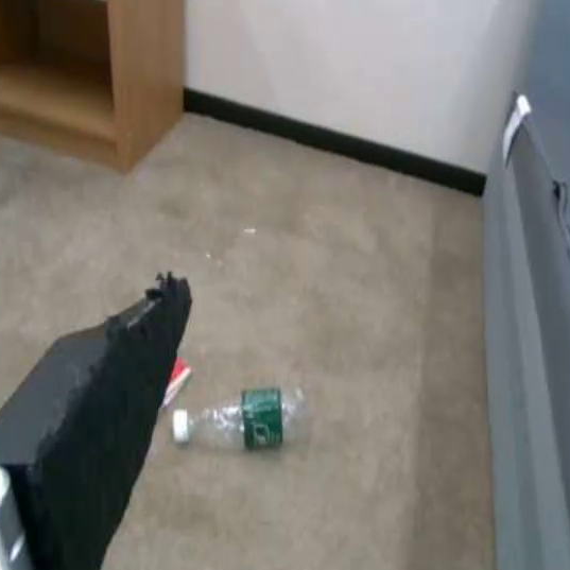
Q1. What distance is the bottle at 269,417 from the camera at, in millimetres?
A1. Roughly 709mm.

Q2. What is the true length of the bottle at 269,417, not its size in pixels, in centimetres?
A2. Somewhere around 19.6cm.

